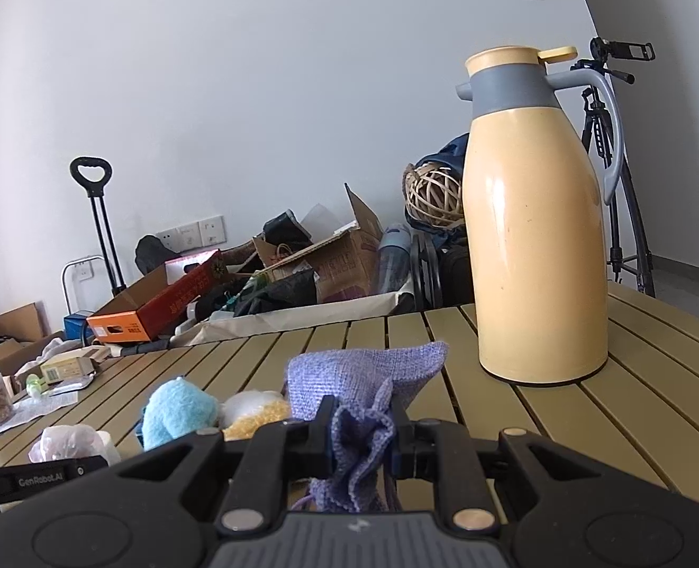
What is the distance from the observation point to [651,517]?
1.68 inches

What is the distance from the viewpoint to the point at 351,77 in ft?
3.636

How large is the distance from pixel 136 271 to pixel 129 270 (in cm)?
3.0

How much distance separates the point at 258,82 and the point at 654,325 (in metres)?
1.225

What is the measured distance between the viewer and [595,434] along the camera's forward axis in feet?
0.775

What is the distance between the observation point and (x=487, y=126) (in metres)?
0.323

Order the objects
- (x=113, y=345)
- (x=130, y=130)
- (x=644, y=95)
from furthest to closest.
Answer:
(x=644, y=95) → (x=130, y=130) → (x=113, y=345)

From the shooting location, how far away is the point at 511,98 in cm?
30.3

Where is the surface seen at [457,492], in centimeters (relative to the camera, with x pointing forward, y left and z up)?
(6.2, -1.9, -3.7)

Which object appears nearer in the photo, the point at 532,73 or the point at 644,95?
the point at 532,73

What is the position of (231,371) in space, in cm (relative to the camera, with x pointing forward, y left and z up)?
(52.8, 16.7, -12.1)

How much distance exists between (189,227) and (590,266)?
3.976 feet

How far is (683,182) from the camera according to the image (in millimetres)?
1483

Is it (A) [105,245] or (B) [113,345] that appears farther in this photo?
(A) [105,245]

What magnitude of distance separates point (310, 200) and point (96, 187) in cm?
67.9

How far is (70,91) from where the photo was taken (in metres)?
1.155

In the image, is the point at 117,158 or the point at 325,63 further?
the point at 117,158

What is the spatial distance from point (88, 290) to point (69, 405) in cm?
101.9

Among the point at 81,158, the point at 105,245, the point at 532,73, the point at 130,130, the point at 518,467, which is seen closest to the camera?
the point at 518,467

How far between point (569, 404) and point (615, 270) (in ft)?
2.746

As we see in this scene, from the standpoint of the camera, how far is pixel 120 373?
0.615 m

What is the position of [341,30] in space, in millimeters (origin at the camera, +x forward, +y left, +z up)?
(1078, 31, 819)

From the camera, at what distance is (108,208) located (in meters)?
1.241
